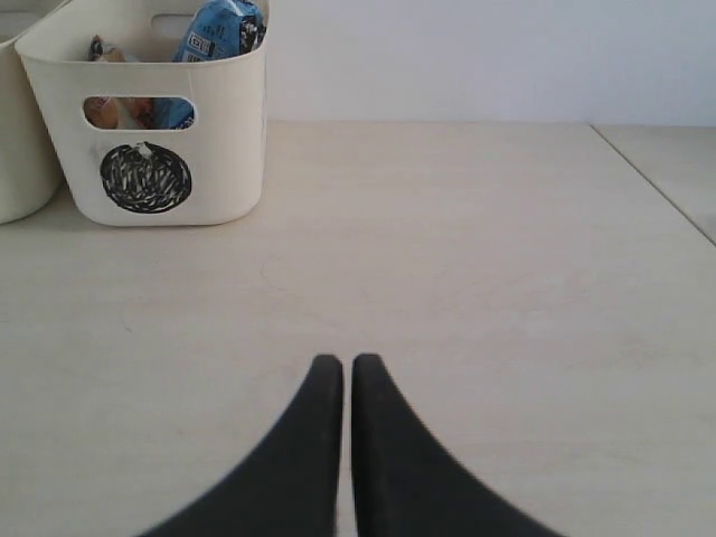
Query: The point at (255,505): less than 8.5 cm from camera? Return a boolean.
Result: true
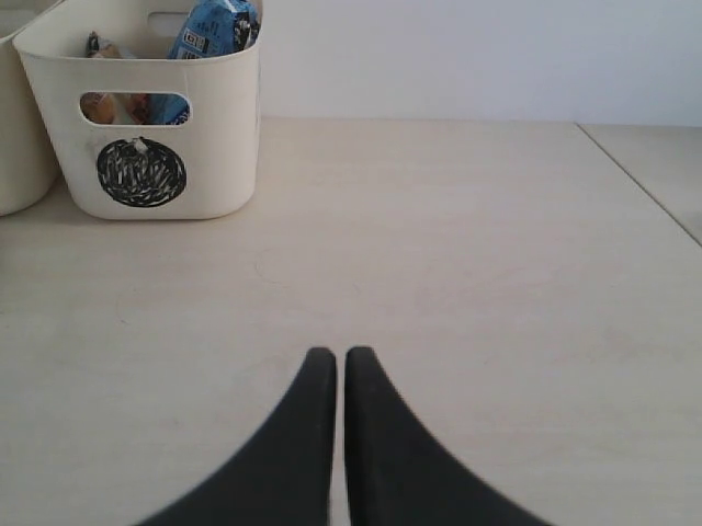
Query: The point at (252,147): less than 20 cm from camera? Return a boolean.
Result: false
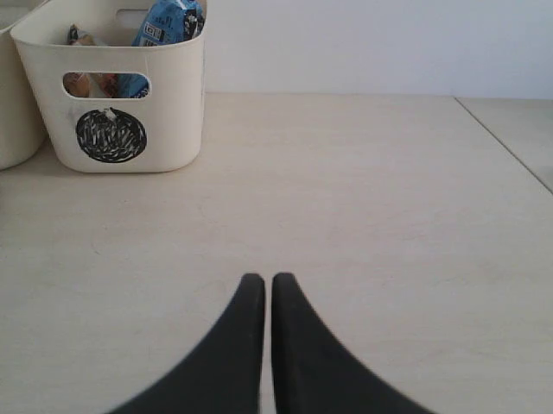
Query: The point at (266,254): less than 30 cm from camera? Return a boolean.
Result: false
